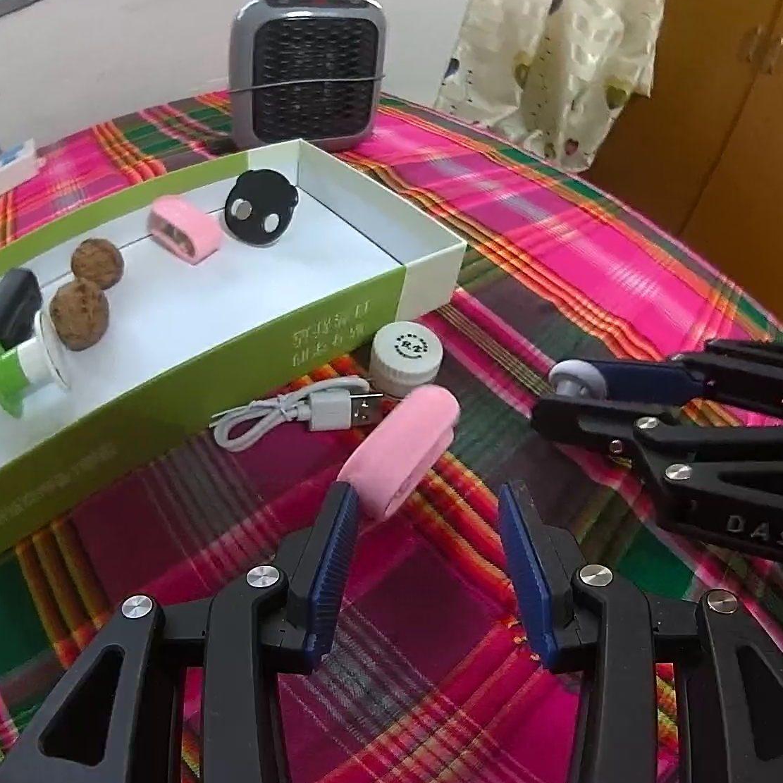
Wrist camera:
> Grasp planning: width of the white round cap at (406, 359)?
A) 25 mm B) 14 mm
A
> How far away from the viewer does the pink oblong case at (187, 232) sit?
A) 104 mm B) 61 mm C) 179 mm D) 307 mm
C
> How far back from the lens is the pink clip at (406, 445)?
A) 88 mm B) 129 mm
B
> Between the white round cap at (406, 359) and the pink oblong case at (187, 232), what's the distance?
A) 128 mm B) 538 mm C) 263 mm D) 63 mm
A
